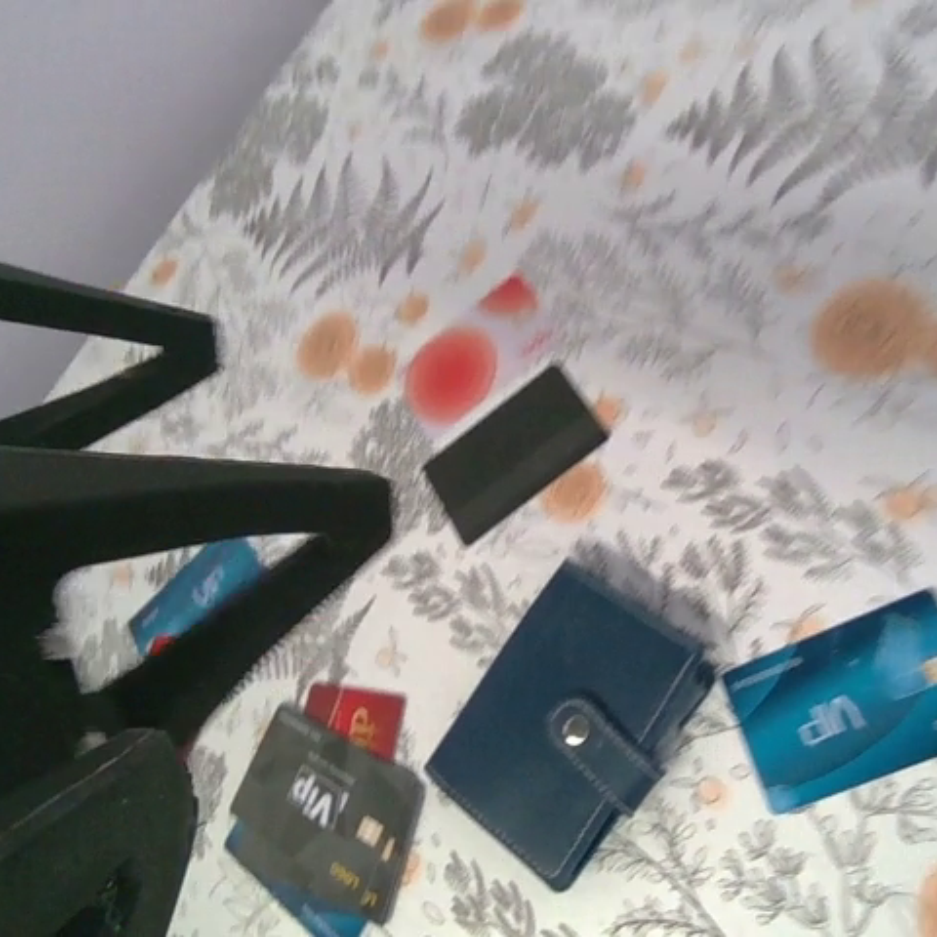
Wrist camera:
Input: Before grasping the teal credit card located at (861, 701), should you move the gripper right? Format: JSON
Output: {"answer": true}
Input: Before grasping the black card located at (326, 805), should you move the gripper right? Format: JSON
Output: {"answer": false}
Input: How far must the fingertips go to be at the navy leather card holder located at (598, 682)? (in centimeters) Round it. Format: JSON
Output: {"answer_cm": 23}
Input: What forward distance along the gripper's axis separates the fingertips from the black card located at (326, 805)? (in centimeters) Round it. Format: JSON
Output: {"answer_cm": 19}
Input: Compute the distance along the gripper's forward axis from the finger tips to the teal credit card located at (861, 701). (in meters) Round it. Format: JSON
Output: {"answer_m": 0.17}
